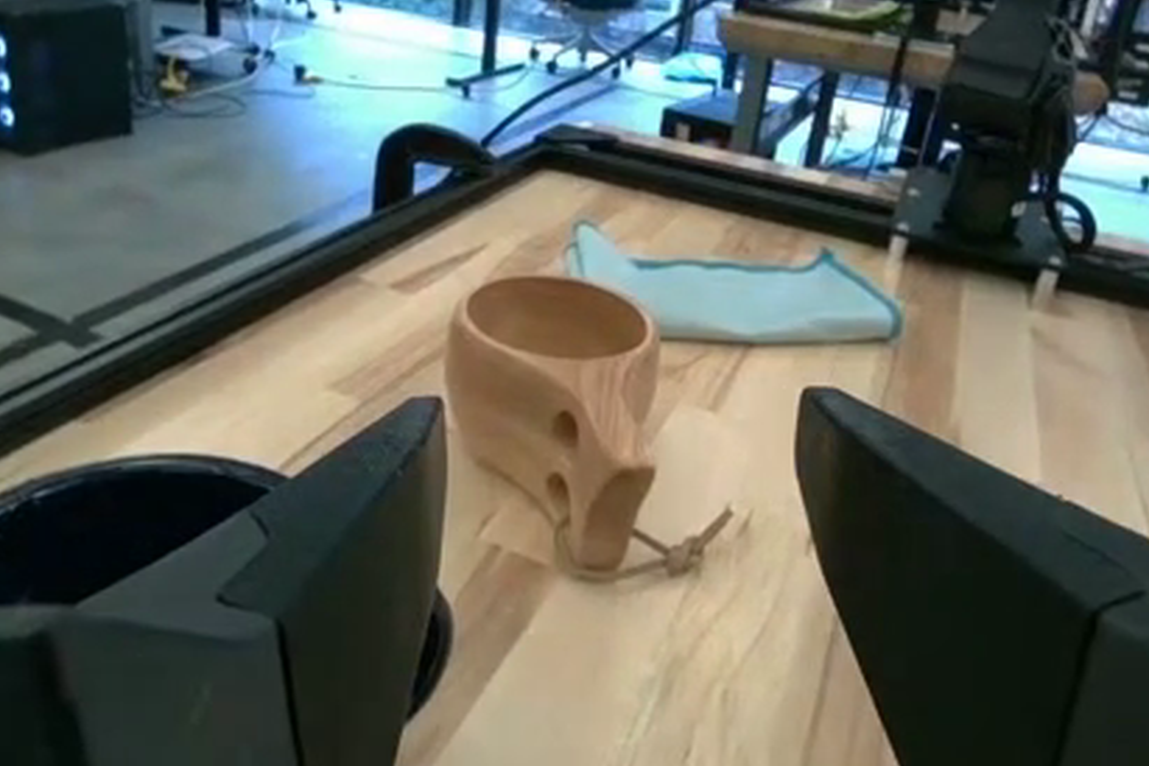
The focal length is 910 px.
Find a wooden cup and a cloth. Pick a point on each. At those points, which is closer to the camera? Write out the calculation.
Wooden cup: pixel (554, 317), depth ≈ 43.1 cm
Cloth: pixel (714, 303), depth ≈ 56.4 cm
Compare the depths: 43.1 < 56.4
Closer: wooden cup
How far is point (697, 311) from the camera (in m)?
0.547
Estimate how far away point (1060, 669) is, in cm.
6.1
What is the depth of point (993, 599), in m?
0.068
